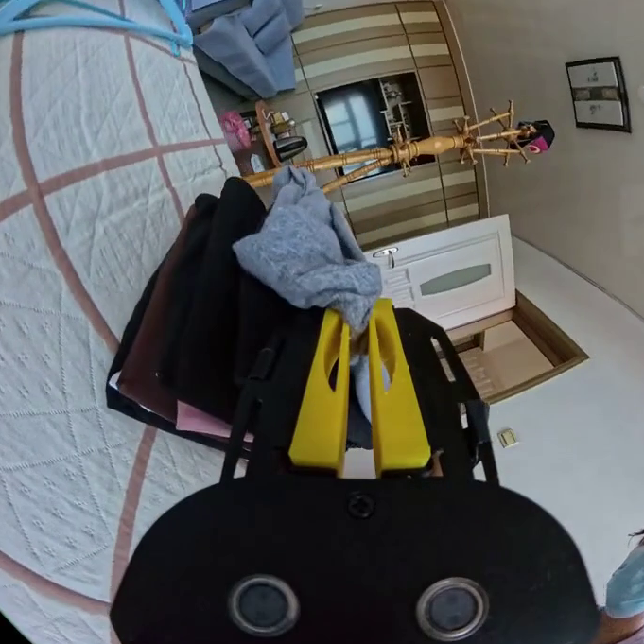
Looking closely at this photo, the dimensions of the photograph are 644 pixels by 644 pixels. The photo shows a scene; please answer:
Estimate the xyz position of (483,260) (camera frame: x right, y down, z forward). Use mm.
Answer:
(1724, -642, 2446)

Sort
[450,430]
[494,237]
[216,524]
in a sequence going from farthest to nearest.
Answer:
1. [494,237]
2. [450,430]
3. [216,524]

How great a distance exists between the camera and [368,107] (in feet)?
9.94

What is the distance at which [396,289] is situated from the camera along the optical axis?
2633 mm

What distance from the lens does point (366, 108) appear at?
3.04 metres

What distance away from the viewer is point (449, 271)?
8.316ft

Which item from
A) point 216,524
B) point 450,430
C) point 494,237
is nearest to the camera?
point 216,524

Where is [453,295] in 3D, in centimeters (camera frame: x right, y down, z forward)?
(144.2, -27.9, 267.5)

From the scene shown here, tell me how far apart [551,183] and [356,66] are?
10.176 ft

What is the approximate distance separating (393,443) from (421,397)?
0.058 ft

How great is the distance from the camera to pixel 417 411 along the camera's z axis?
7.3 centimetres

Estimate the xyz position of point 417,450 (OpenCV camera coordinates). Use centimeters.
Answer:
(2.5, 3.5, 6.4)

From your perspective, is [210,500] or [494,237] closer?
[210,500]

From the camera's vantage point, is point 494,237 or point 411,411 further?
point 494,237

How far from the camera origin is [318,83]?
2.81m

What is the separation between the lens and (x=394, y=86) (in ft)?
9.34

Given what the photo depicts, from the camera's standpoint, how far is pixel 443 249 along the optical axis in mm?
2416

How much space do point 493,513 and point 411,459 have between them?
0.03 meters

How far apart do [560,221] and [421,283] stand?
1.90 meters

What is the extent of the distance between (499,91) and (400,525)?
4166 mm

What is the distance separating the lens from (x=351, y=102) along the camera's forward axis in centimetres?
299.4

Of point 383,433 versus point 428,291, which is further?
point 428,291

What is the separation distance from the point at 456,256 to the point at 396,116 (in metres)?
2.50
